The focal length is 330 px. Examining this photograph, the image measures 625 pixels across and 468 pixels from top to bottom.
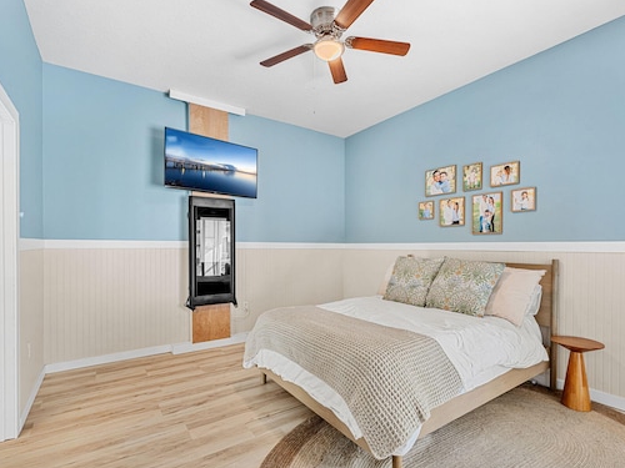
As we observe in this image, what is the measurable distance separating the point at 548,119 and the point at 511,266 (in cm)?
128

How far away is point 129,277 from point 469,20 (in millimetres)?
3780

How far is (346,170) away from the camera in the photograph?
5041mm

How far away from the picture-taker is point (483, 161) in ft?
10.3

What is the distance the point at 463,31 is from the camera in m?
2.53

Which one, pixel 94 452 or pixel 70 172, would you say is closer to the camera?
pixel 94 452

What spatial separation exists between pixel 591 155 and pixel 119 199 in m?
4.22

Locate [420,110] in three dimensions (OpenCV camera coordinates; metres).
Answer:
(1.28, -1.44, 3.85)

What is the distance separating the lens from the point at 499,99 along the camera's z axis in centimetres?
305

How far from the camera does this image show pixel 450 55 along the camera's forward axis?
9.37ft

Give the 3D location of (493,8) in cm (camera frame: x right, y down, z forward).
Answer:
(126, -157, 227)

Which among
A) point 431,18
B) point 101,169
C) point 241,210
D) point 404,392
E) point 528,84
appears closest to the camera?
point 404,392

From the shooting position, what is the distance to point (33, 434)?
214 centimetres

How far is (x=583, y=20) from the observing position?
235 cm

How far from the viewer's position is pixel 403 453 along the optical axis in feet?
4.88

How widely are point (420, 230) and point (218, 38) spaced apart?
2.73 metres

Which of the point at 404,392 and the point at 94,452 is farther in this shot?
the point at 94,452

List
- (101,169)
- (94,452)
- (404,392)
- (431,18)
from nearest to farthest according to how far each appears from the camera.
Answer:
(404,392) → (94,452) → (431,18) → (101,169)

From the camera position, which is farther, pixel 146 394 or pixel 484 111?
pixel 484 111

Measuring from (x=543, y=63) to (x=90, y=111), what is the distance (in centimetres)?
414

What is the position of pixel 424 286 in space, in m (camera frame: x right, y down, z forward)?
(1.03, 0.48, 2.96)

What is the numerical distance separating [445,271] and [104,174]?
3400mm

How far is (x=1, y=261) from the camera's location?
6.91 ft
